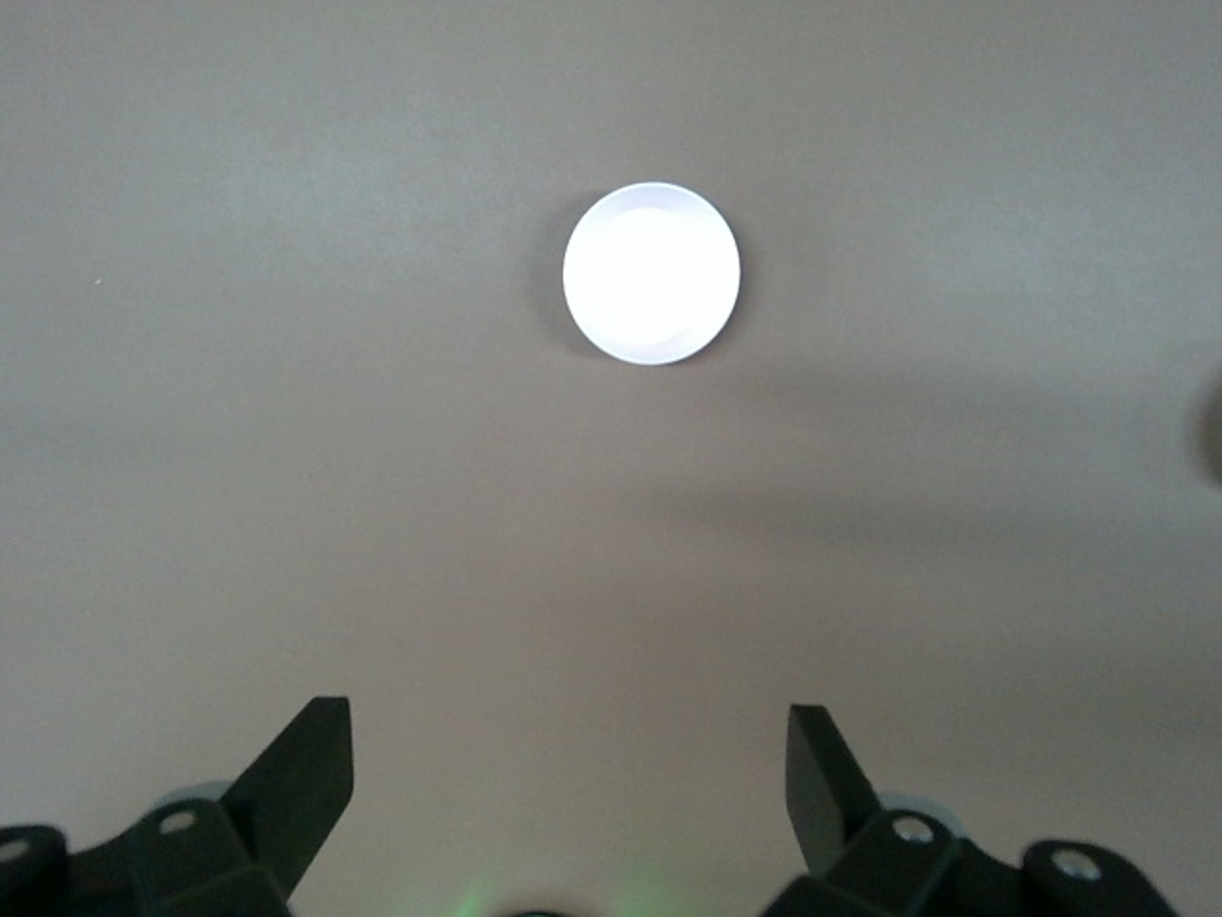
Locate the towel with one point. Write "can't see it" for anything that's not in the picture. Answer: can't see it
Width of the white bowl near (650, 274) greater than 9 centimeters? Return a boolean. Write "can't see it" for anything that's not in the picture. Answer: True
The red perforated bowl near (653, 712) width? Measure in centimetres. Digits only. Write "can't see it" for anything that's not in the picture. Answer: can't see it
